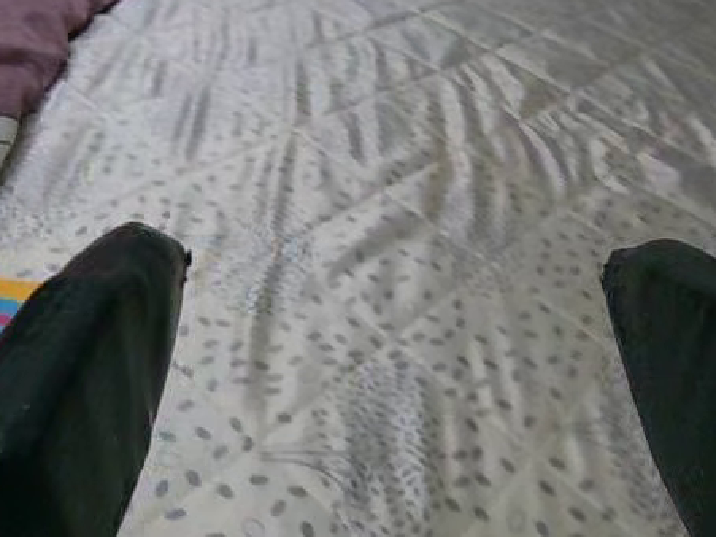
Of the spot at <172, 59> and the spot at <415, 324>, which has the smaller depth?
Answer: spot at <415, 324>
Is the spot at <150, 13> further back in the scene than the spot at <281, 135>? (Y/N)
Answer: Y
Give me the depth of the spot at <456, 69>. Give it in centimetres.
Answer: 63
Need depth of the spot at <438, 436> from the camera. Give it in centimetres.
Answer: 34
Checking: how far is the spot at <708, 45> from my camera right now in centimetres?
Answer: 80
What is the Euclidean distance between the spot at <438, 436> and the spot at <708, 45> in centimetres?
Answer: 72
